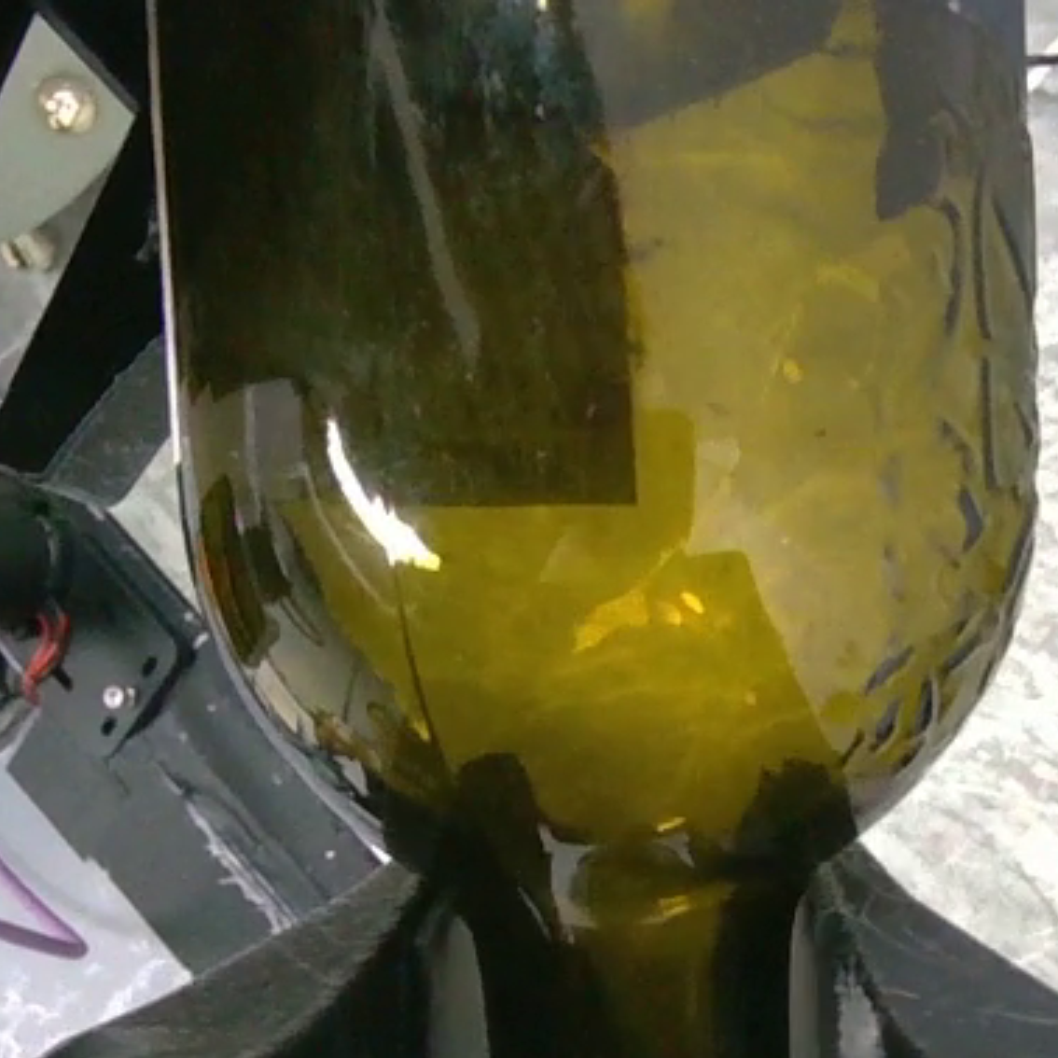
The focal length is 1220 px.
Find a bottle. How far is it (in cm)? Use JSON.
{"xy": [603, 337], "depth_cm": 8.5}
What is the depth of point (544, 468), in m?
0.087
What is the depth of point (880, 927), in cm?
9.5
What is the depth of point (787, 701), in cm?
9.2
